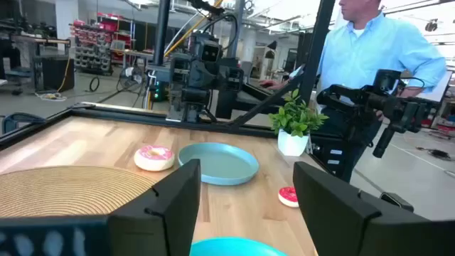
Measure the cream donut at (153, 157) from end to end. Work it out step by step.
True size ≈ 7.5 cm
Edge pixels: (134, 155), (173, 161)
Size in pixels = √((173 − 134)² + (161 − 155)²) = 39 px
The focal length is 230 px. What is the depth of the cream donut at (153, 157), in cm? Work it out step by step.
Distance from the camera = focal length × true size / size in pixels = 230 × 7.5 / 39 = 44.2 cm
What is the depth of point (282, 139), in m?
0.613
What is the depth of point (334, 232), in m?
0.075
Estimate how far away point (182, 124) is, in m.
0.694
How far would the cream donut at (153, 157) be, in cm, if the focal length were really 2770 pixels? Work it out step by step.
Distance from the camera = focal length × true size / size in pixels = 2770 × 7.5 / 39 = 532.7 cm
